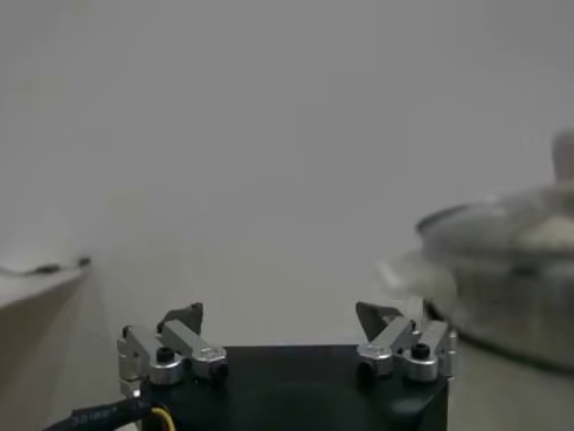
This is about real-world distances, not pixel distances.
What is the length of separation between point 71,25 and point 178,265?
44.0 centimetres

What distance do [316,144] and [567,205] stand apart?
333mm

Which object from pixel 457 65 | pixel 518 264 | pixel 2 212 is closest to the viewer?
pixel 518 264

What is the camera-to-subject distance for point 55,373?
0.66 meters

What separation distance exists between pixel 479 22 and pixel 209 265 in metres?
0.56

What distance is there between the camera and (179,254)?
642 mm

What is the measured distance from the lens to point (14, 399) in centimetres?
66.4

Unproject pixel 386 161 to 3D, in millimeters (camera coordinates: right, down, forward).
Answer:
(154, -85, 614)

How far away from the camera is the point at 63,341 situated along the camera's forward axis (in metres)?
0.66

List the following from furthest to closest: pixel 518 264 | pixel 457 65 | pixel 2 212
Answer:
pixel 2 212, pixel 457 65, pixel 518 264

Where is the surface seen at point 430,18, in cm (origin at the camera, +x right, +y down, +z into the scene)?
(21.4, -29.4, 58.9)

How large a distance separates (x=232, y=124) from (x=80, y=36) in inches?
11.79

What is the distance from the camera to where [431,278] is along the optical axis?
284 mm

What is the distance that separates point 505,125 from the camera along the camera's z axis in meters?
0.60

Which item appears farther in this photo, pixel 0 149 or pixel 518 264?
pixel 0 149

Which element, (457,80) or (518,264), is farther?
(457,80)

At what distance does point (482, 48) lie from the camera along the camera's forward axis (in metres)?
0.59

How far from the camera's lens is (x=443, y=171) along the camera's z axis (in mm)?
612

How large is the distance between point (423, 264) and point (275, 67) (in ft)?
1.41

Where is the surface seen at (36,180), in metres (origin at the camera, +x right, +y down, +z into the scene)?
(-0.442, -0.061, 0.645)

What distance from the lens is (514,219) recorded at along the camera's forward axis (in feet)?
1.34

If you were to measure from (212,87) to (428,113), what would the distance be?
0.34 meters
